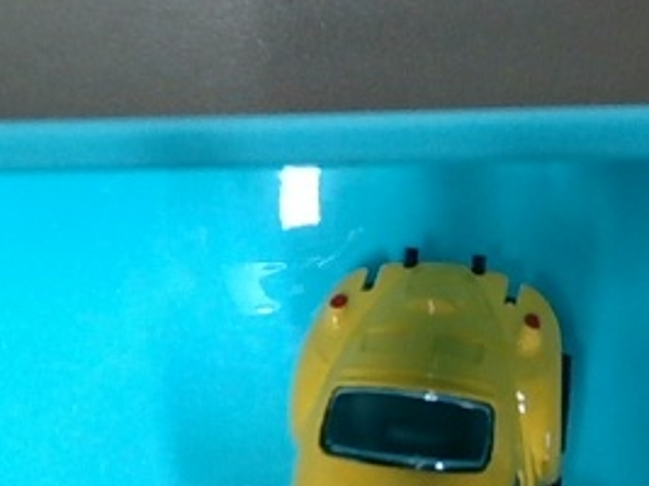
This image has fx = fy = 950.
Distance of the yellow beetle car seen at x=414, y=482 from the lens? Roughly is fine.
around 14 centimeters
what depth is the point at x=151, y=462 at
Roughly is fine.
around 20 centimeters
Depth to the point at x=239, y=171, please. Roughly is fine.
around 19 centimeters
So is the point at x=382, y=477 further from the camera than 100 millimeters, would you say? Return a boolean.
true
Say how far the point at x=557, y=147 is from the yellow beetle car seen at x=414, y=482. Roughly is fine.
around 6 centimeters
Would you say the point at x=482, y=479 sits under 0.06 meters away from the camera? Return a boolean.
false
